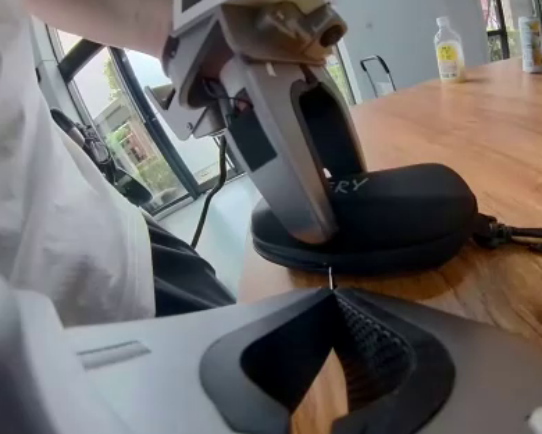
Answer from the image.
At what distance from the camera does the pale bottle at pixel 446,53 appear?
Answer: 288mm
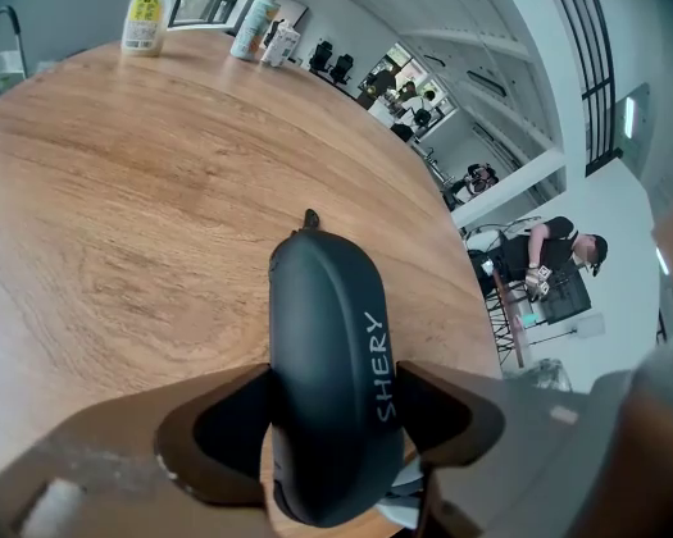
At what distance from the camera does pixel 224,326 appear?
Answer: 98mm
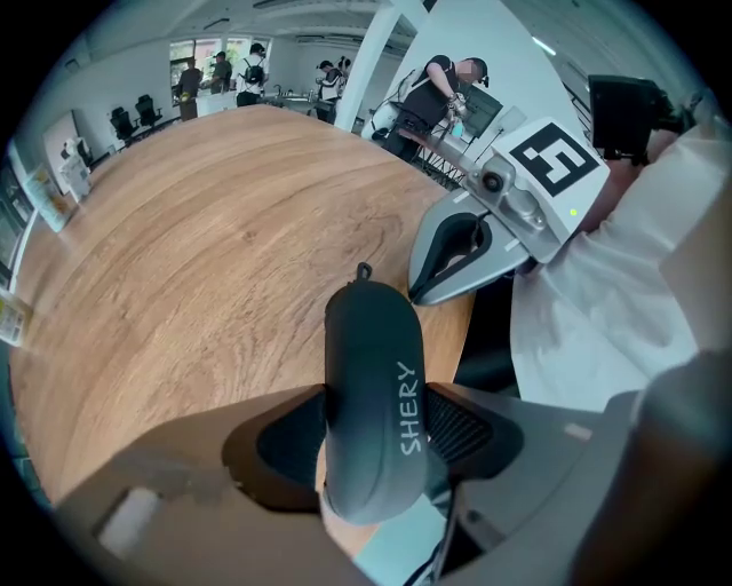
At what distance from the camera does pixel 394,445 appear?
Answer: 65mm
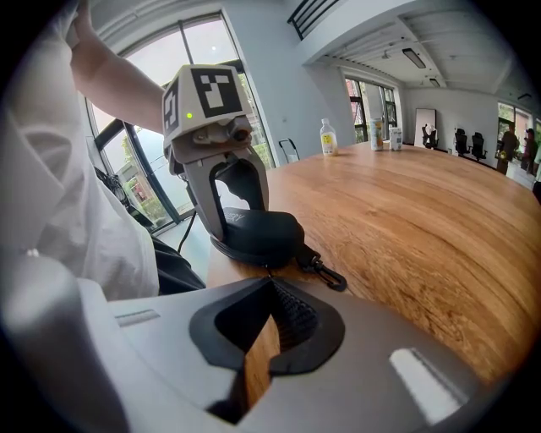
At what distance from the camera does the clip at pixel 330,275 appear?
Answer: 121mm
